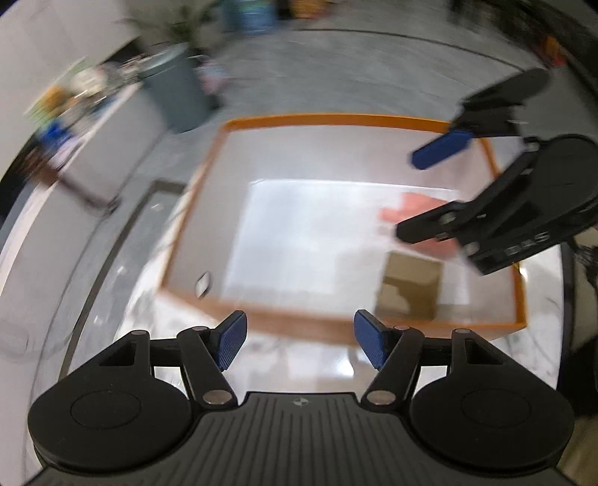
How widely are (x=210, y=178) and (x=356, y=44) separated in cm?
164.3

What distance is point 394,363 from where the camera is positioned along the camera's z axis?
2.95 inches

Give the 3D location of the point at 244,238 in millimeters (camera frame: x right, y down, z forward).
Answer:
(-60, -12, 302)

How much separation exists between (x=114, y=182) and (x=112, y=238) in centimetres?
27.6

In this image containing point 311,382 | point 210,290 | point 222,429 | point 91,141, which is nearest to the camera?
point 222,429

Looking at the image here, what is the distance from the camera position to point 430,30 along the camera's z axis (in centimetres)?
140.4

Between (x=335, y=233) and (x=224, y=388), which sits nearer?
(x=224, y=388)

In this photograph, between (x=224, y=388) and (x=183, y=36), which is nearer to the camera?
(x=224, y=388)

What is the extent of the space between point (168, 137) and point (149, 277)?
113.4cm

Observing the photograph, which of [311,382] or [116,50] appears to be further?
[116,50]

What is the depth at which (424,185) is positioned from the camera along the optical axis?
290 millimetres

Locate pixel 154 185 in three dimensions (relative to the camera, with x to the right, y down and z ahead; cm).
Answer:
(-59.4, -26.3, 101.7)

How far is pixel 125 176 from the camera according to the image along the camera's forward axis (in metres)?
1.065

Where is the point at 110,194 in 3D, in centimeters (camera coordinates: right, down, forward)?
(-83.9, -24.3, 101.7)

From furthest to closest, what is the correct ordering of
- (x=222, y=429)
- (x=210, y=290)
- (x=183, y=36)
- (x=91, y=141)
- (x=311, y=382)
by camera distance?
(x=183, y=36)
(x=91, y=141)
(x=210, y=290)
(x=311, y=382)
(x=222, y=429)

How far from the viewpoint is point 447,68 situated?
1097 millimetres

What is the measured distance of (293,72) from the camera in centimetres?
124.1

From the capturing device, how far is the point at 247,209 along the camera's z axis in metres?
0.319

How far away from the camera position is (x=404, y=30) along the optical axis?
4.648 feet

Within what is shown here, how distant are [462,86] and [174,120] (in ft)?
4.542

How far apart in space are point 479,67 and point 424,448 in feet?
5.995

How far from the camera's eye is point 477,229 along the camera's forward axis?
0.099m

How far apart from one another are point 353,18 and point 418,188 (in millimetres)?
2241
